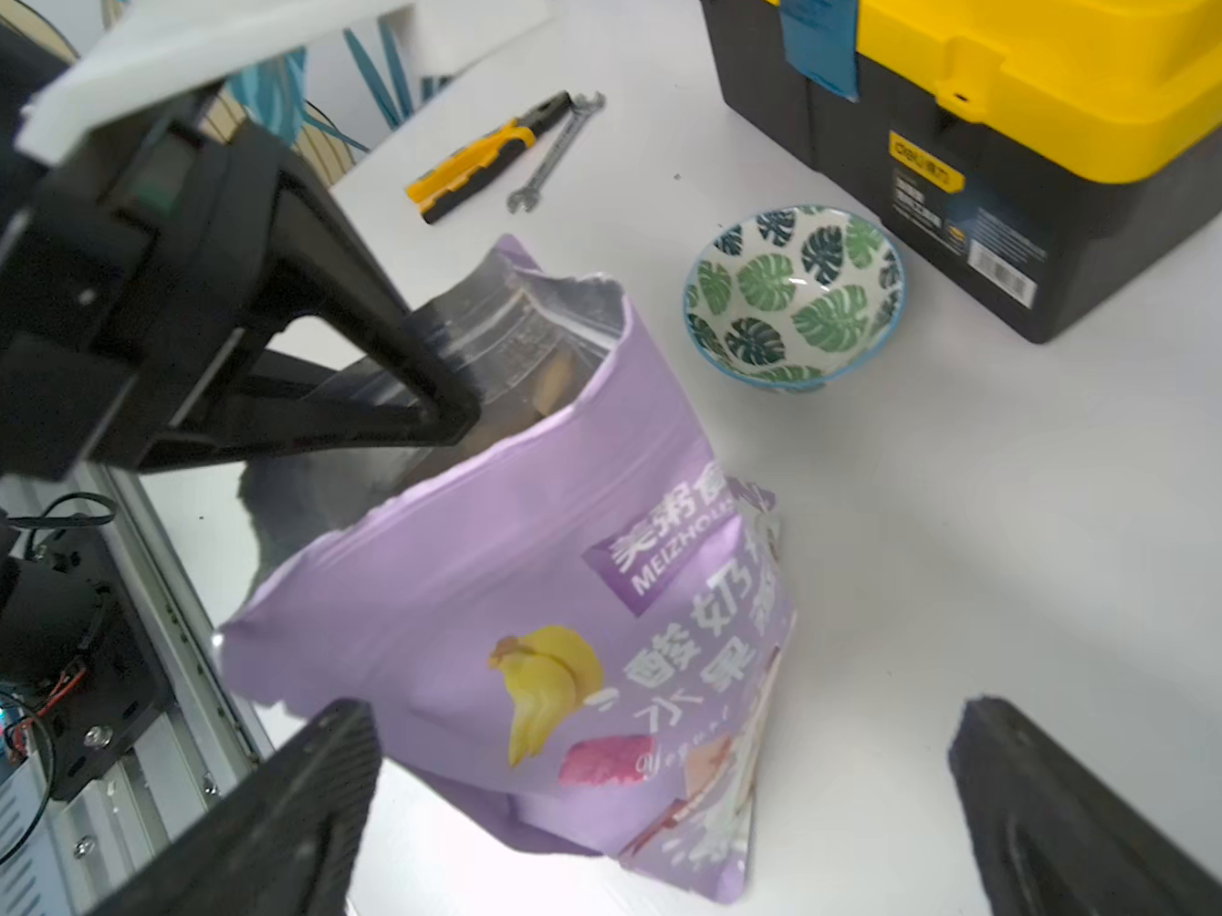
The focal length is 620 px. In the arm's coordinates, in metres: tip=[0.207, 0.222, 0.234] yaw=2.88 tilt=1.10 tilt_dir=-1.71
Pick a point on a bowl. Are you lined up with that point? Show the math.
Bowl: pixel (791, 299)
Where the gripper would land, going straight down: (784, 807)
Error right in the image ≈ 0.034 m
Error up in the image ≈ 0.256 m
Image right, in the arm's axes = (cos(yaw), sin(yaw)) = (cos(2.88), sin(2.88)) = (-0.966, 0.259)
Image up, in the arm's axes = (-sin(yaw), cos(yaw)) = (-0.259, -0.966)
Move = error right × image right + error up × image up = 0.034 × (-0.966, 0.259) + 0.256 × (-0.259, -0.966) = (-0.099, -0.238) m
New position = tip + move = (0.207, 0.222) + (-0.099, -0.238) = (0.108, -0.016) m
Distance to move = √((-0.099)² + (-0.238)²) = 0.258 m
Lined up (within 0.02 m)? 0.258 ≥ 0.02, so no
